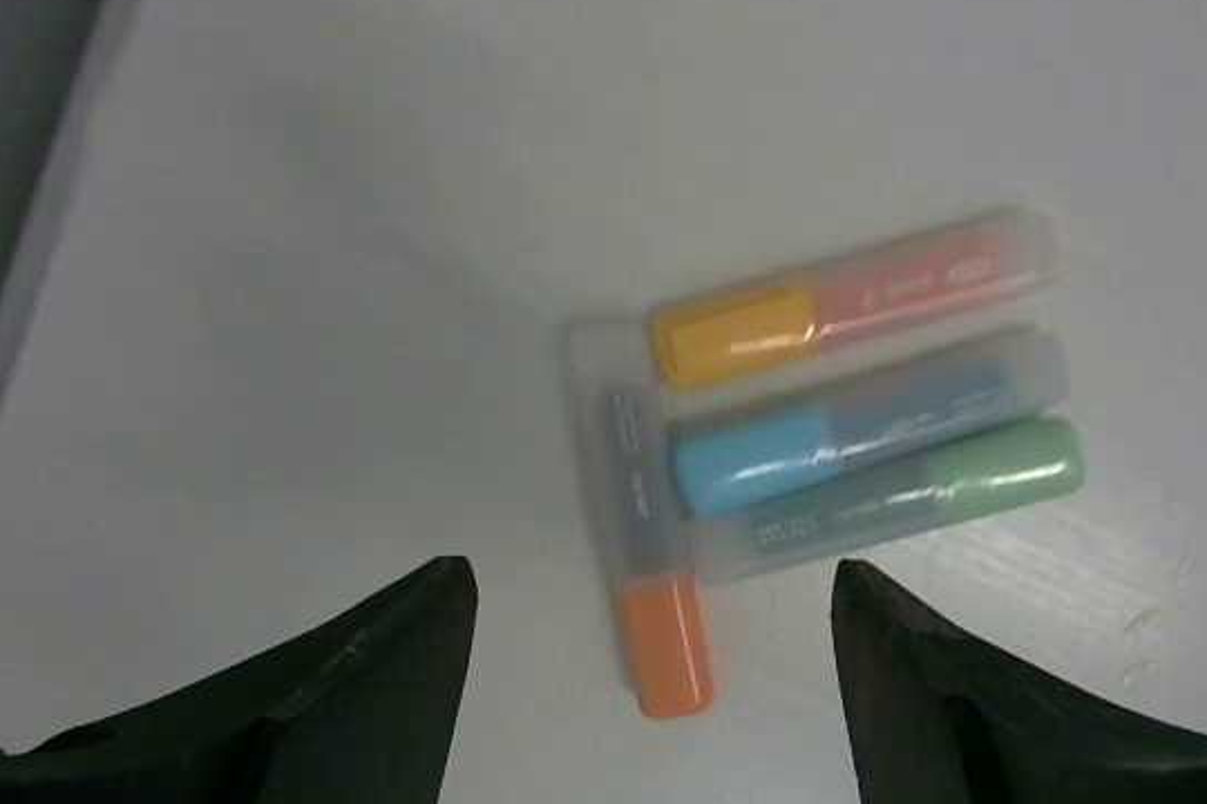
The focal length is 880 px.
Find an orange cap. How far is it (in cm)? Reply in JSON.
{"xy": [660, 613], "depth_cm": 25.5}
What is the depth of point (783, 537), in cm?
25.5
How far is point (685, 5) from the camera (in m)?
0.243
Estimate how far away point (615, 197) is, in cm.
25.0
